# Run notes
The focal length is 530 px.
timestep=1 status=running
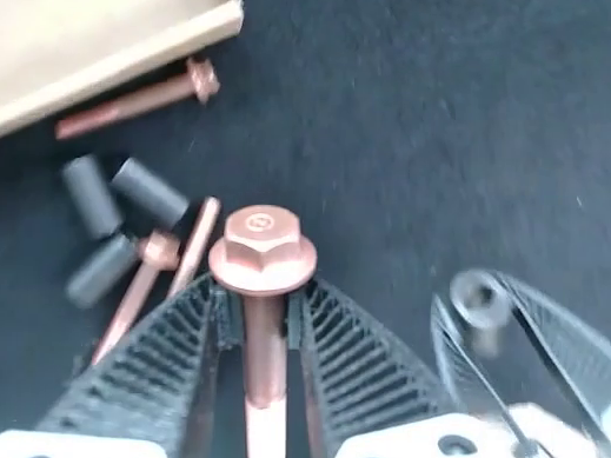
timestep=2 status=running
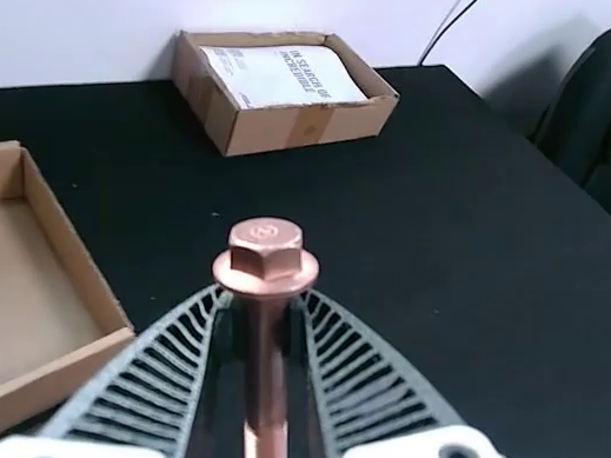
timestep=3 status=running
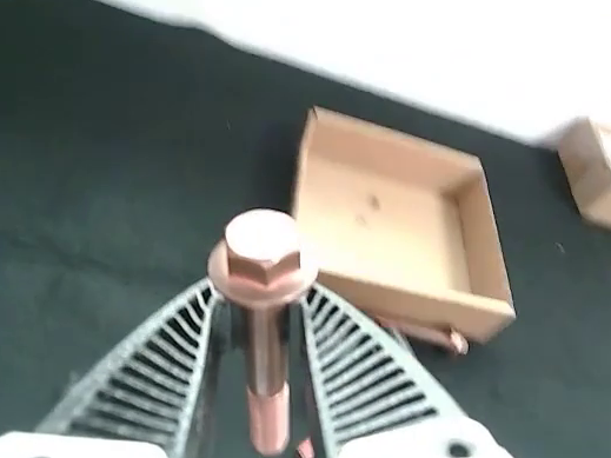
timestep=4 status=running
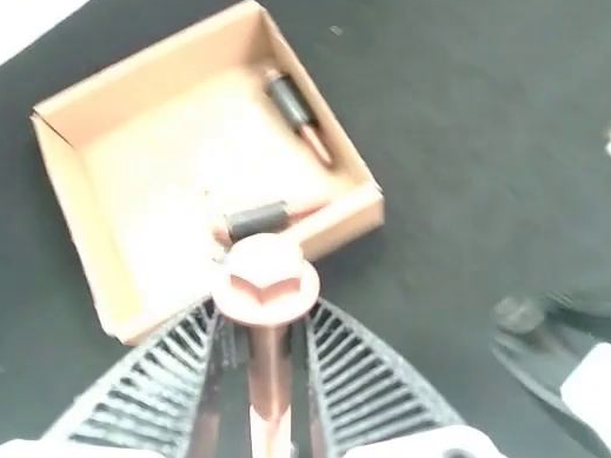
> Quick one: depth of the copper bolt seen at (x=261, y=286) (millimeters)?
About 112 millimeters
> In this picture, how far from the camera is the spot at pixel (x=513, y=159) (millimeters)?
About 315 millimeters
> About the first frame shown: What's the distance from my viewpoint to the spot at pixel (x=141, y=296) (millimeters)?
About 251 millimeters
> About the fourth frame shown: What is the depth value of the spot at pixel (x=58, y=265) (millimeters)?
About 316 millimeters
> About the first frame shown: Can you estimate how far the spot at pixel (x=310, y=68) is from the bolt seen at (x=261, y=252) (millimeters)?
About 161 millimeters
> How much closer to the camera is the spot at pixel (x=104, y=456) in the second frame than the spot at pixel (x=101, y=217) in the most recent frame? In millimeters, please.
247 millimeters
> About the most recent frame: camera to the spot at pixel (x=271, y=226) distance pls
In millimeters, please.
About 304 millimeters
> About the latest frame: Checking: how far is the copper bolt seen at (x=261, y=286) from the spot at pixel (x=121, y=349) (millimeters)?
About 211 millimeters
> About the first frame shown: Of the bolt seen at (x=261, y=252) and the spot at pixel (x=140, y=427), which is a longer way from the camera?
The bolt seen at (x=261, y=252)
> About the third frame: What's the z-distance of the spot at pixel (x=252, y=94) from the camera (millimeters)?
About 463 millimeters
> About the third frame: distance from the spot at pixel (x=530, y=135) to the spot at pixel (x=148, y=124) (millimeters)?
About 397 millimeters
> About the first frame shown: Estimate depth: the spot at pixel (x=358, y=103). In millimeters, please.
About 262 millimeters
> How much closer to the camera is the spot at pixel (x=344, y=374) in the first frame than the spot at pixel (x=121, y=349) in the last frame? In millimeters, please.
201 millimeters
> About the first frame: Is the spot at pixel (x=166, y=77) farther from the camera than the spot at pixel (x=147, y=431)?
Yes
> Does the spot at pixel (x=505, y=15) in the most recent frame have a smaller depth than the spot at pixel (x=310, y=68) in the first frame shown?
No
